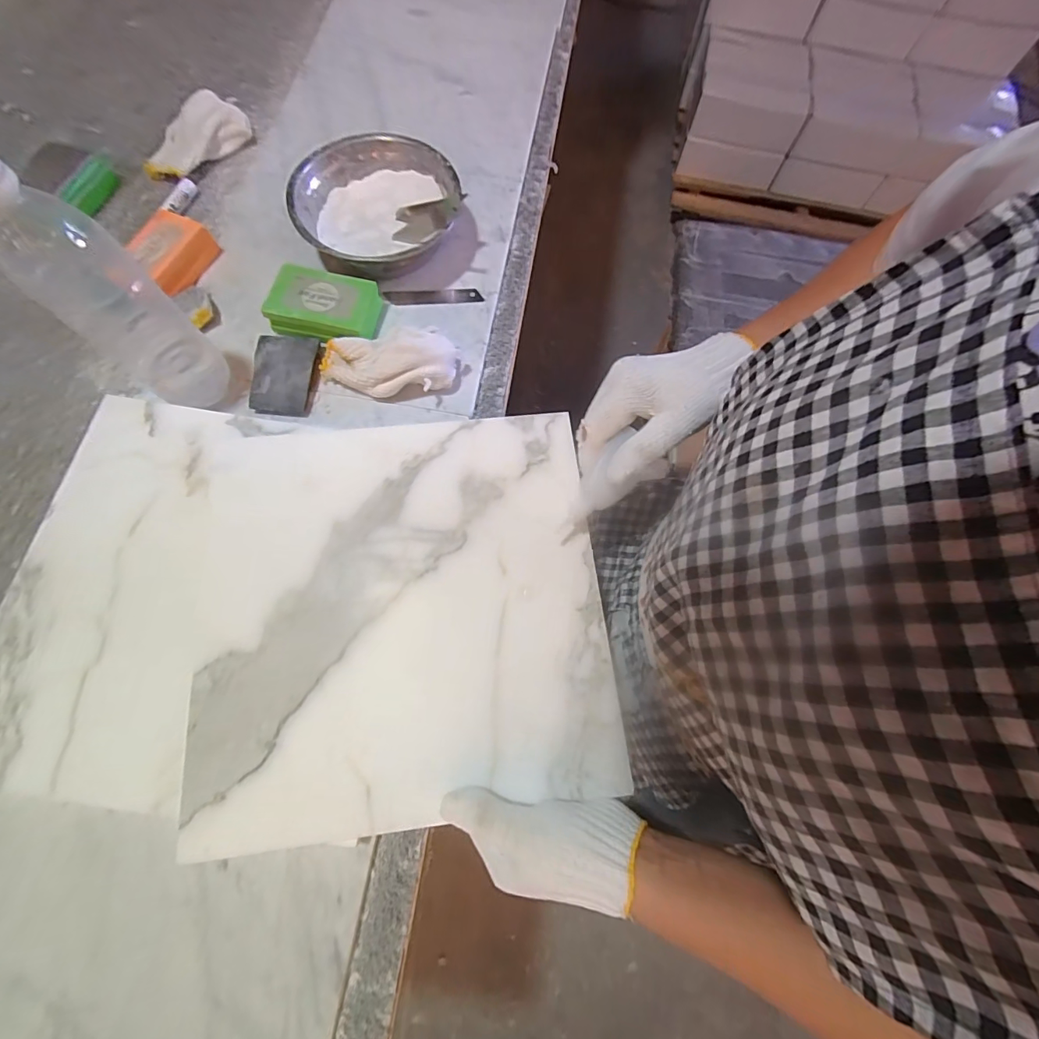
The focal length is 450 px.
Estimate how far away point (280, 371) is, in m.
0.407
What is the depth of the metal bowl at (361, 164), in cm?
45.1
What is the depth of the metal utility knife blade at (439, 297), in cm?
46.1
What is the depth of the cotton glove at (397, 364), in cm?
41.1
